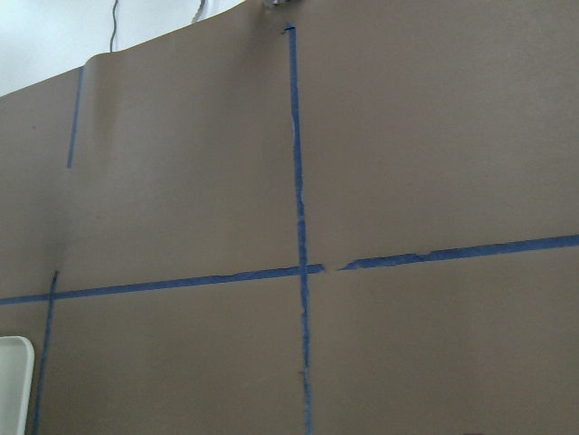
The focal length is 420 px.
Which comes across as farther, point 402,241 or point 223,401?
point 223,401

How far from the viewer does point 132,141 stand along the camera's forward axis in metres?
0.636

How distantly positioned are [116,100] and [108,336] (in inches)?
14.48

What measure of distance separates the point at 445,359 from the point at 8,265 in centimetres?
66.7

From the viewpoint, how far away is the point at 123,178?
0.623 m

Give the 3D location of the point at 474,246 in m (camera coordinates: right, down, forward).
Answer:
(0.180, 0.029, 0.410)

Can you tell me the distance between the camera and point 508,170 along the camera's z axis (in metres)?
0.415

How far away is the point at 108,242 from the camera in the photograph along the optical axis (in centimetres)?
60.2

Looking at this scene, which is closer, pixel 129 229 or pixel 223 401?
pixel 223 401

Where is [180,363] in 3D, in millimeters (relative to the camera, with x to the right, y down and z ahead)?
(-133, 178, 505)

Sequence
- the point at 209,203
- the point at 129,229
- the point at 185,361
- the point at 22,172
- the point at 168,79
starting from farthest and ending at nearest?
the point at 22,172, the point at 168,79, the point at 129,229, the point at 209,203, the point at 185,361

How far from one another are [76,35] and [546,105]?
952 mm

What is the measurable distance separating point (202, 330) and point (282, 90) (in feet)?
1.052

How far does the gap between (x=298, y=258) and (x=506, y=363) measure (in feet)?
0.750

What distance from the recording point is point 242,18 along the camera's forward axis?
1.998 feet

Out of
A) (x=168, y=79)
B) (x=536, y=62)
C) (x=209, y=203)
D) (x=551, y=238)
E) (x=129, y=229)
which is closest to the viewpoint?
(x=551, y=238)

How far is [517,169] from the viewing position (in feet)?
1.351

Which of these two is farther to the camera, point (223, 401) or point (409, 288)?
point (223, 401)

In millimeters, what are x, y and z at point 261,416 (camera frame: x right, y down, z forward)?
(-32, 215, 450)

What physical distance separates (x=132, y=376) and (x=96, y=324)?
9.6 centimetres

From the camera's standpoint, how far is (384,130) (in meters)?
0.478

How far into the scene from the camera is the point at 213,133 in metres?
0.577

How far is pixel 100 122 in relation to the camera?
0.675 meters
